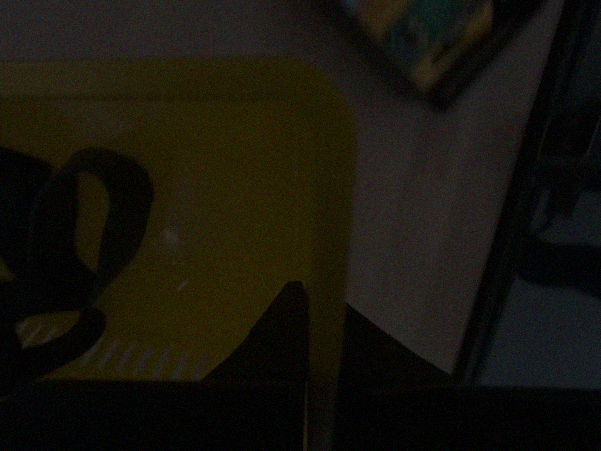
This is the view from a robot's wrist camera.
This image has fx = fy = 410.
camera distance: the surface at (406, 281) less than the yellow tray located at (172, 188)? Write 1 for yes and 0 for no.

0

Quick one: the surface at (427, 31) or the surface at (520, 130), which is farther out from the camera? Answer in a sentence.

I'd go with the surface at (520, 130).

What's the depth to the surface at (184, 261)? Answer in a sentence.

I'd say 7.2 inches.

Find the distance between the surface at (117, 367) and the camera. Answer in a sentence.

Its depth is about 6.8 inches.

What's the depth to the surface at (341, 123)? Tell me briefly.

Approximately 2.5 inches.

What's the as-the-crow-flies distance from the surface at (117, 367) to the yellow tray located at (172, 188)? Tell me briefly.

Around 3.3 inches, point to point.

